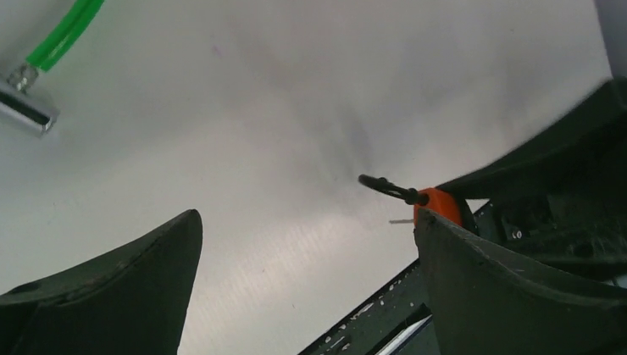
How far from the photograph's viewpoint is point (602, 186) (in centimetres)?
19.6

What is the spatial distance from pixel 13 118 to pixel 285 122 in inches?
7.17

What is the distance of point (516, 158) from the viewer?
219 mm

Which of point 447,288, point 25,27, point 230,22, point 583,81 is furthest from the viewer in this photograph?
point 583,81

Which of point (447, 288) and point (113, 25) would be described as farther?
point (113, 25)

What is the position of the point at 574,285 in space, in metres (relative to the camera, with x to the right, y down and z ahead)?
(0.051, 0.021, 0.072)

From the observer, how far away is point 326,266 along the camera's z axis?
1.080ft

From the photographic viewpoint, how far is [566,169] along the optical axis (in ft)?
0.70

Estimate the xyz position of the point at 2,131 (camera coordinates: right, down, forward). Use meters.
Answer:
(-0.193, -0.028, 0.222)

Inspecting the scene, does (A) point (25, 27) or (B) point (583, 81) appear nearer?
(A) point (25, 27)

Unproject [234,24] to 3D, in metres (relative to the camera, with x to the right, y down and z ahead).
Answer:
(-0.064, -0.122, 0.289)

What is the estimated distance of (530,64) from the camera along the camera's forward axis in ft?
1.53

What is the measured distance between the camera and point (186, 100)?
27.2 centimetres

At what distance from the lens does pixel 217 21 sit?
0.927 feet

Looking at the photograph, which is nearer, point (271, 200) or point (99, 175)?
point (99, 175)

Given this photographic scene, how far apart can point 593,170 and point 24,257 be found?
34.6 centimetres

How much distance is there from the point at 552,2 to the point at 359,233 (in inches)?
16.86

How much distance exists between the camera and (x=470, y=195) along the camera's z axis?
0.809 feet

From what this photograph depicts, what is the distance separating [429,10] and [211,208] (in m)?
0.30

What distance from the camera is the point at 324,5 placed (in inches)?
12.81

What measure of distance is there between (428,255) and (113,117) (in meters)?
0.23

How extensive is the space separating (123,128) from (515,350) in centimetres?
26.0

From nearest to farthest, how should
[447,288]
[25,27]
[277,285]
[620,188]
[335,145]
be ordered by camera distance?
1. [447,288]
2. [620,188]
3. [25,27]
4. [277,285]
5. [335,145]
